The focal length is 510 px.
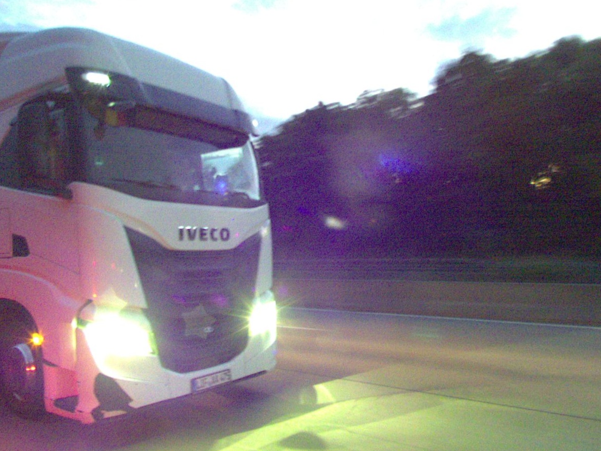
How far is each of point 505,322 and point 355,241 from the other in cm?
3209

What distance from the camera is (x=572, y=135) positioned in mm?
34926

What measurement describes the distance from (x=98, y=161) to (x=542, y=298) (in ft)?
32.7

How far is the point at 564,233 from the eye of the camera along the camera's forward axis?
3519cm

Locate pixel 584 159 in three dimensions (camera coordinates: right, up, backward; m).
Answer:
(16.57, 3.73, -32.88)

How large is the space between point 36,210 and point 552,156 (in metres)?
34.7

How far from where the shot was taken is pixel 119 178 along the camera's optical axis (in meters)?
6.65

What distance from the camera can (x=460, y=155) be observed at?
3629 cm

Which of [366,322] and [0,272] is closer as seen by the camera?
[0,272]

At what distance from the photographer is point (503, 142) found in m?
35.9

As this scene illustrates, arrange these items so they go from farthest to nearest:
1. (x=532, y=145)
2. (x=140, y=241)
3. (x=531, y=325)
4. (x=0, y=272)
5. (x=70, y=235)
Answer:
(x=532, y=145), (x=531, y=325), (x=140, y=241), (x=70, y=235), (x=0, y=272)

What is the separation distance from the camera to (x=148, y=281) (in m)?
6.71

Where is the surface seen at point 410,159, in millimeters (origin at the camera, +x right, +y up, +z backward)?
(8311, 4863, -41029)

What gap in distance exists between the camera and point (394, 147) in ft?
141

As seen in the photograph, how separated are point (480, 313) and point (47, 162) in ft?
33.1

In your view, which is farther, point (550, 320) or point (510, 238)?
point (510, 238)

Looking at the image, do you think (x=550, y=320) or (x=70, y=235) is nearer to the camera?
(x=70, y=235)

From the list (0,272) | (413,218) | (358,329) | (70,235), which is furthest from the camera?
(413,218)

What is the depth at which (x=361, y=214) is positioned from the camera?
43.1m

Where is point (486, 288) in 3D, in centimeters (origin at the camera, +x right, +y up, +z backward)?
(439, -147, -1288)

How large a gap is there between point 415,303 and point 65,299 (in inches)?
390

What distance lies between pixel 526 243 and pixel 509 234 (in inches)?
45.9

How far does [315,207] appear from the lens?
4778 centimetres
